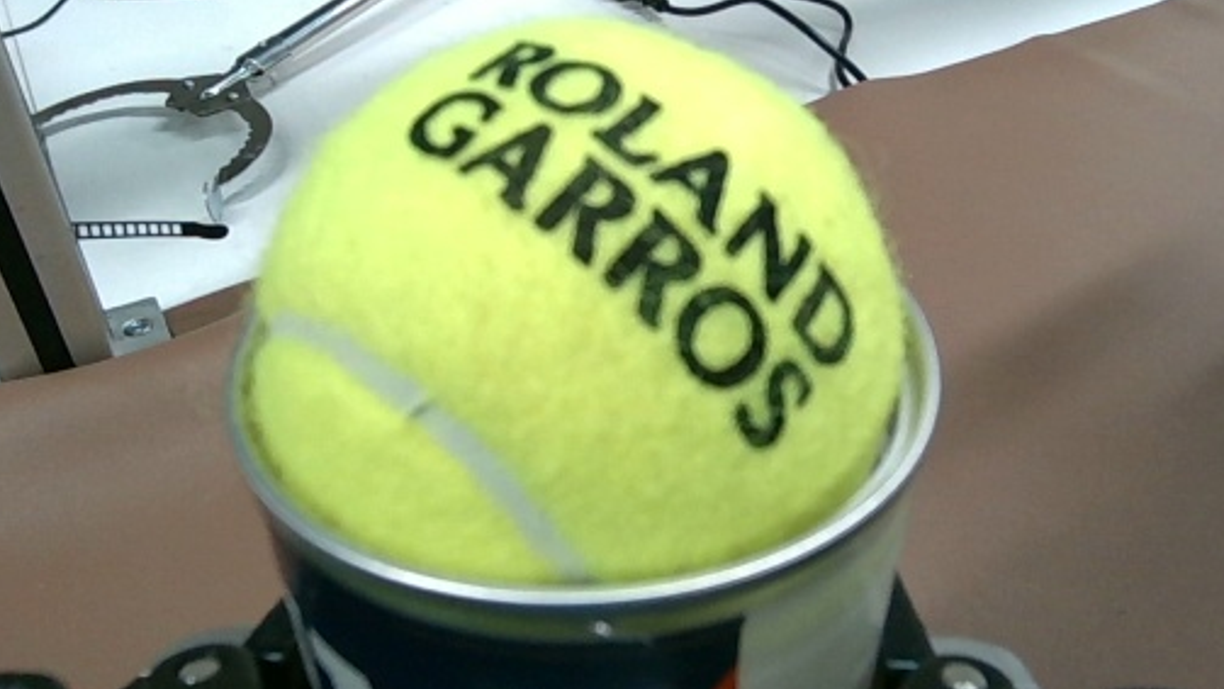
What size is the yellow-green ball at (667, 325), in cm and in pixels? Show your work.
Real size ≈ 6.2 cm
Edges: (271, 244), (900, 373)
Size in pixels = √((900 − 271)² + (373 − 244)²) = 642 px
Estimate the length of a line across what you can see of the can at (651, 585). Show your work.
Real size ≈ 6.2 cm
Edges: (299, 630), (895, 555)
Size in pixels = √((895 − 299)² + (630 − 555)²) = 601 px
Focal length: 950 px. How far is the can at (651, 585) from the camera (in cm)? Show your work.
Depth = focal length × real size / size in pixels = 950 × 6.2 / 601 = 9.8 cm
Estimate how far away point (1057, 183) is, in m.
0.541
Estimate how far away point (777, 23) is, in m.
0.726
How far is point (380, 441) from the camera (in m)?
0.081
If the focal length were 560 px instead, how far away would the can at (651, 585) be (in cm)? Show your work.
Depth = focal length × real size / size in pixels = 560 × 6.2 / 601 = 5.8 cm
